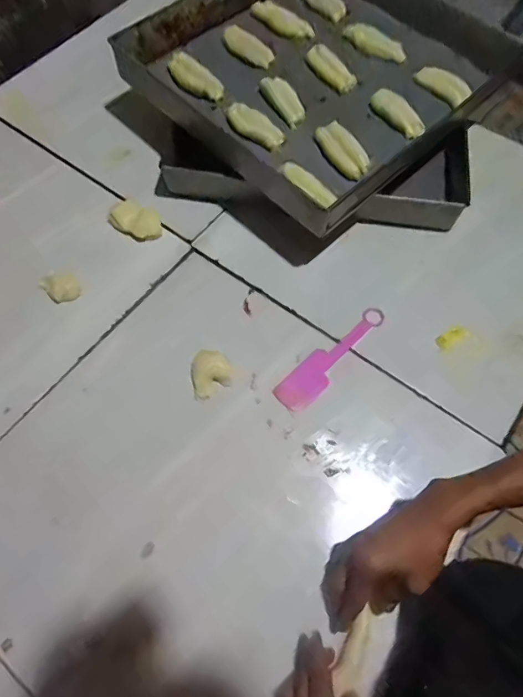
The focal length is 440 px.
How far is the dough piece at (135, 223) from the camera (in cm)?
65.3
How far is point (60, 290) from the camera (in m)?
0.59
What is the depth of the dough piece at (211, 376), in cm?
54.9
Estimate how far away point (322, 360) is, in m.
0.57
